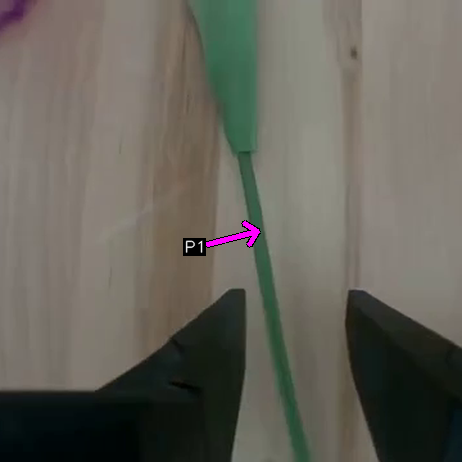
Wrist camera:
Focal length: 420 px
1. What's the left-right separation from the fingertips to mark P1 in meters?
0.012 meters to the left.
